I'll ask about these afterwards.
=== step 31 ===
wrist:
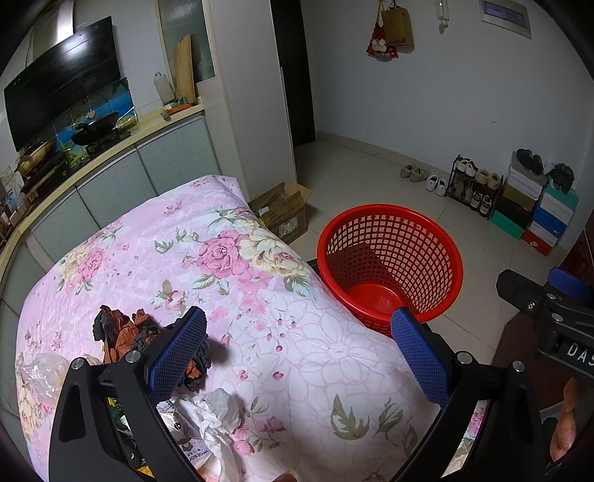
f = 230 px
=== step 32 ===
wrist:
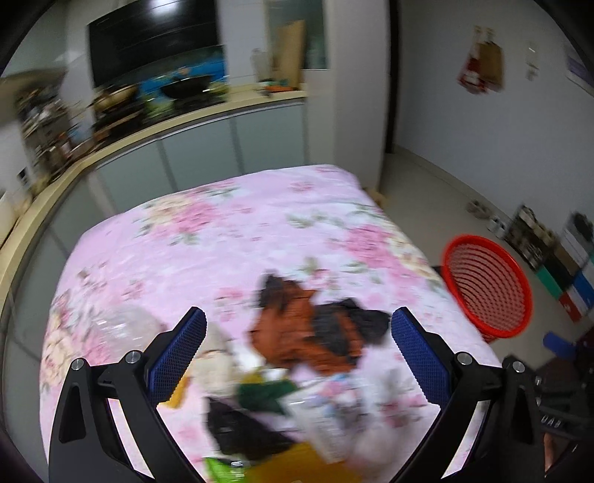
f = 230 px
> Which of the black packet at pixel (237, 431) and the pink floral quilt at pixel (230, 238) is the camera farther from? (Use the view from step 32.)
the pink floral quilt
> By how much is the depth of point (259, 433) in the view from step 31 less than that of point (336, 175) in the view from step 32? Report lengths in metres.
0.327 metres
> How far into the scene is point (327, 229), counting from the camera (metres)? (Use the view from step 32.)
0.340 metres
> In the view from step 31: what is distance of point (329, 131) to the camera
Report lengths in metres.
2.209 metres
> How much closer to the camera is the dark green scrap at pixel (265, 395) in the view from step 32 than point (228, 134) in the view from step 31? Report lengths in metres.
0.754 metres
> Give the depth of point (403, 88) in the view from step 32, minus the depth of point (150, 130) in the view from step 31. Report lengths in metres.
0.883 metres
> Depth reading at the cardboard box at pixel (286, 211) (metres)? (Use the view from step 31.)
1.129 metres
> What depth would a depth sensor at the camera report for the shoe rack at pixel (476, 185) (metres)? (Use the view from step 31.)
1.199 metres
